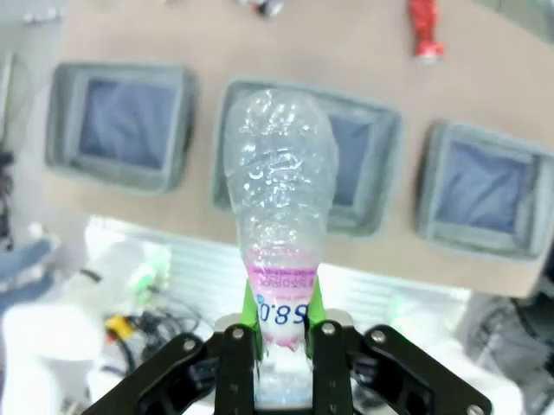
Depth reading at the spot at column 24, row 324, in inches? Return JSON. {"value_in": 16.4}
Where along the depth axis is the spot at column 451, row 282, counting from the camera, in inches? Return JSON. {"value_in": 23.4}
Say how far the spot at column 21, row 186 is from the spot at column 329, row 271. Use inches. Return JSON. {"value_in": 71.9}
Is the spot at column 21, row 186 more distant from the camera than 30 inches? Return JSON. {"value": true}
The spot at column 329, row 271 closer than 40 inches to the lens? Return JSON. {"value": true}
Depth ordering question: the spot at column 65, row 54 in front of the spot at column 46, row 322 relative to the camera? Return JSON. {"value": false}
